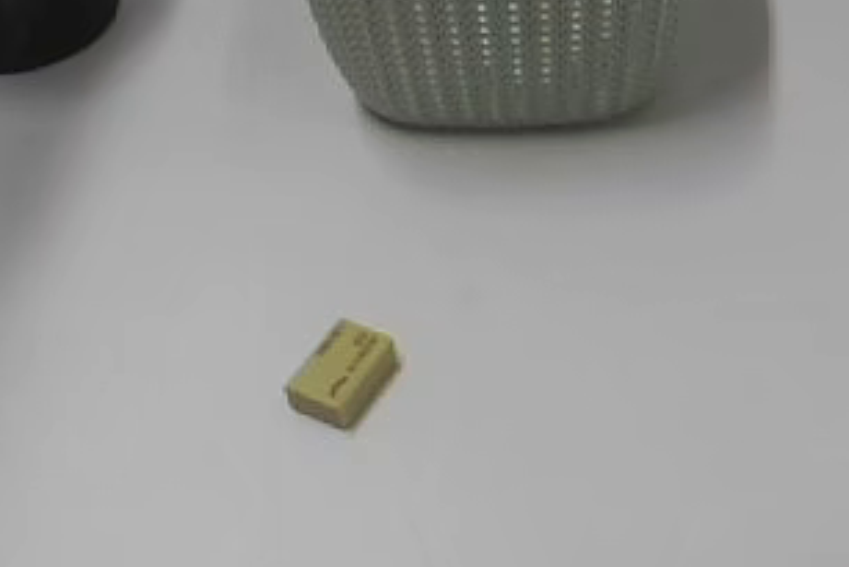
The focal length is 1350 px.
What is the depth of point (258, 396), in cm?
41.9
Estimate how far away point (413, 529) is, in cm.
38.7
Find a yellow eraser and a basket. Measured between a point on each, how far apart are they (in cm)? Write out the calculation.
Yellow eraser: at (355, 360), depth ≈ 41.3 cm
Basket: at (471, 6), depth ≈ 43.6 cm
Gap across the image ≈ 11.9 cm
Depth gap = 43.6 - 41.3 = 2.3 cm
Straight-line distance = sqrt(gap across the image^2 + depth gap^2) = sqrt(11.9^2 + 2.3^2) = 12.1 cm
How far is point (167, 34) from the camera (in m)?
0.53
